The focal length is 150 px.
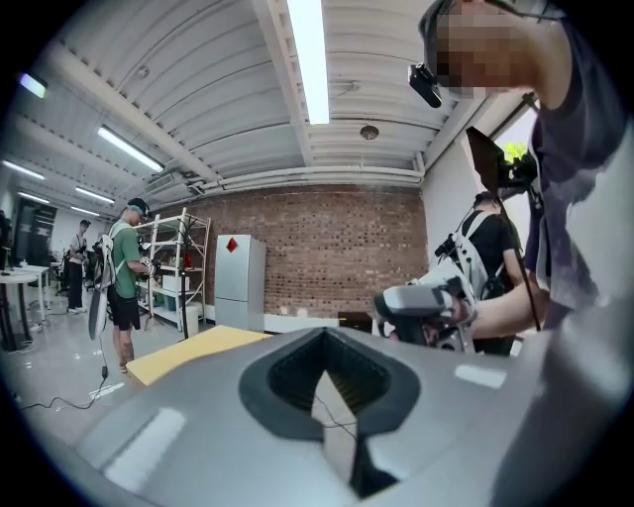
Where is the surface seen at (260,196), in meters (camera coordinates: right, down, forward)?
(-1.139, -1.050, 2.527)

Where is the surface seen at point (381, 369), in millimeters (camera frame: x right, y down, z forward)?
(32, 62, 65)

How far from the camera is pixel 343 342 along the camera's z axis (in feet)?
0.29

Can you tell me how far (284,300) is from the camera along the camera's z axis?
227.9cm

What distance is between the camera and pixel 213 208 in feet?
8.52

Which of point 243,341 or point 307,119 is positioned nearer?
point 243,341

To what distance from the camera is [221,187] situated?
7.591ft

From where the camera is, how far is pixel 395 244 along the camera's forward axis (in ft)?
7.33

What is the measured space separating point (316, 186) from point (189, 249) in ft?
9.42

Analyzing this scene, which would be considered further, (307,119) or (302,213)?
(302,213)

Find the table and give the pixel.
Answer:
(193, 354)

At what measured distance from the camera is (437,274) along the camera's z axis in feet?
0.64

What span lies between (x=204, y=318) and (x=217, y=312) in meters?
1.08

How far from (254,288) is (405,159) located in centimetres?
315.3

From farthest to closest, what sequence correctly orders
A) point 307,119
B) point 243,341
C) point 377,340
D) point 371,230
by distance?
point 371,230, point 307,119, point 243,341, point 377,340

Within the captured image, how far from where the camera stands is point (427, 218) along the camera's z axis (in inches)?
86.19

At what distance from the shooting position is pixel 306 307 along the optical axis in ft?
7.35

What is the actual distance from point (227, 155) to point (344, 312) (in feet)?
10.54
